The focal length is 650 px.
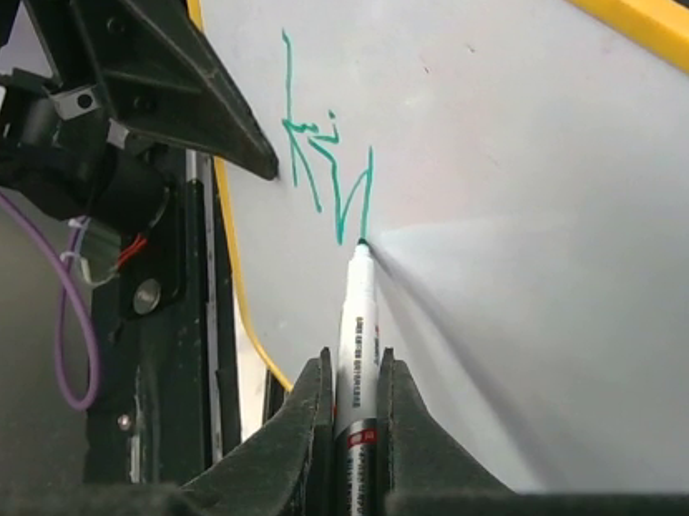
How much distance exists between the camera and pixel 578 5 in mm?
104

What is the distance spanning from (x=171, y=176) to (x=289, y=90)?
41.0cm

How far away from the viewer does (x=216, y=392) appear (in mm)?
482

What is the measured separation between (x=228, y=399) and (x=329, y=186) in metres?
0.306

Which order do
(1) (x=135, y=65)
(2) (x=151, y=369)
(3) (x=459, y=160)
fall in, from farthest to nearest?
(2) (x=151, y=369) → (1) (x=135, y=65) → (3) (x=459, y=160)

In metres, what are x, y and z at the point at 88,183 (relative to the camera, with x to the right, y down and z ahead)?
(-0.186, -0.054, 0.492)

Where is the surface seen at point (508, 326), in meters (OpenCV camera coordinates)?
(0.042, 0.017, 0.163)

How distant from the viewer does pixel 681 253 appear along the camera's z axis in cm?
10.9

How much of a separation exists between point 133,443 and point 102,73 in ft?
1.089

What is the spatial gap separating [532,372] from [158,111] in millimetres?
177

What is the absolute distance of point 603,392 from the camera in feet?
0.472

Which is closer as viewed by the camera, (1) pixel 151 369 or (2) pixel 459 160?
(2) pixel 459 160

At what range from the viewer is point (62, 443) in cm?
54.7

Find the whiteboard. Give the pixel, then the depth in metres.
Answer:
(603, 219), 0.120 metres

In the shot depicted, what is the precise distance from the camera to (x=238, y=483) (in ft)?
0.268

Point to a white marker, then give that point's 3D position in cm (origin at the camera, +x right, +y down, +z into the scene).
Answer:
[357,327], at (0.3, 1.7, 16.0)

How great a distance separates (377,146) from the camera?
17.1cm

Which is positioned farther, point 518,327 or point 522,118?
point 518,327

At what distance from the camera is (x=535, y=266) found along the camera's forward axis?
0.467ft
